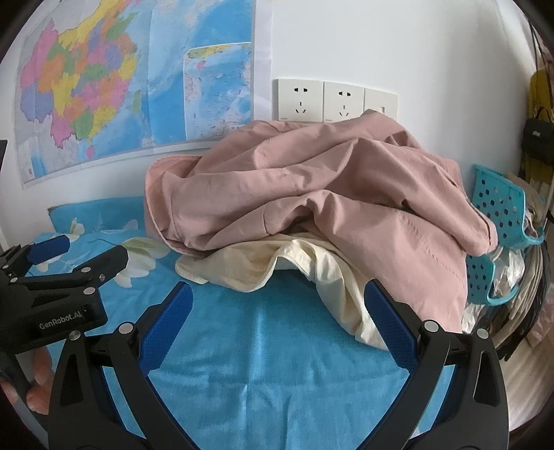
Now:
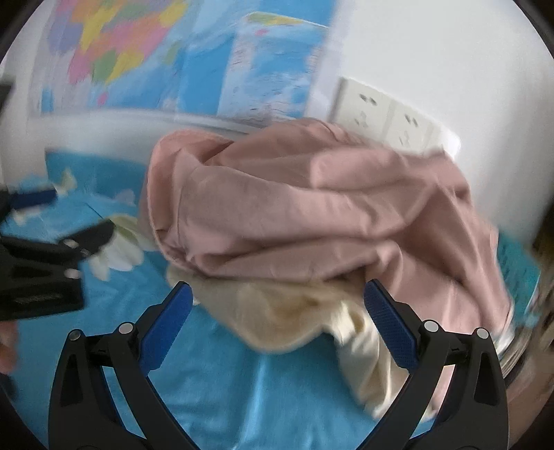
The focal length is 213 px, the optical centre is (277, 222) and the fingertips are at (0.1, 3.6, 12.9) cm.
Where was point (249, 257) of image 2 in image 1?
[225, 228]
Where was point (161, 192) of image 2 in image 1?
[157, 204]
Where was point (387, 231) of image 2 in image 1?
[321, 184]
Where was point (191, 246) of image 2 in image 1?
[186, 234]
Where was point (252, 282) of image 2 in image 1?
[231, 245]
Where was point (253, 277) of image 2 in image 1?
[232, 243]
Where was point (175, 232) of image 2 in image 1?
[173, 227]
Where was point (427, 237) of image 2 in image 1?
[366, 182]
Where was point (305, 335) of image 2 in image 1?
[272, 269]
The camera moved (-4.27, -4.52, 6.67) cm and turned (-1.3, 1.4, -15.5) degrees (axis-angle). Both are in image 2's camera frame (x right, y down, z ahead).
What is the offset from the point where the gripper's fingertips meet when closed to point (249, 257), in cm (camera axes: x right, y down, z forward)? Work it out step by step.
In image 1: (225, 228)
Lens distortion: small
Corrected for the turn = (225, 228) rotated by (1.3, -1.4, 15.5) degrees = (220, 208)
Disparity in y = 208 - 257 = -49 px
Pixels from centre = 208 - 222 = -14 px
Depth = (focal length * move down - pixels from centre * move ahead) / disparity = (213 * (-4.52) - (-14) * 6.67) / (-49) = (-962.76 - (-93.38)) / (-49) = -869.38 / (-49) = 17.7 cm
Right of the camera = (x - centre x) * depth / focal length = (249 - 277) * 17.7 / 213 = -2.3 cm
Down from the camera = (y - centre y) * depth / focal length = (257 - 222) * 17.7 / 213 = 2.9 cm
From the fingertips = (right, down, depth) - fingertips = (-2.3, 2.9, 17.7) - (0.1, 3.6, 12.9) = (-2.4, -0.7, 4.8) cm
Would the fingertips close on that exact spot? no
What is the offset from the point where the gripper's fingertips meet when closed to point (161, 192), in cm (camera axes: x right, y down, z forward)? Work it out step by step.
In image 1: (157, 204)
Lens distortion: too large to triangulate
Depth by eye ≈ 22.3 cm
Right of the camera ≈ -13.8 cm
Down from the camera ≈ -3.5 cm
From the fingertips = (right, down, depth) - fingertips = (-13.8, -3.5, 22.3) - (0.1, 3.6, 12.9) = (-13.9, -7.1, 9.4) cm
Would the fingertips close on that exact spot? no
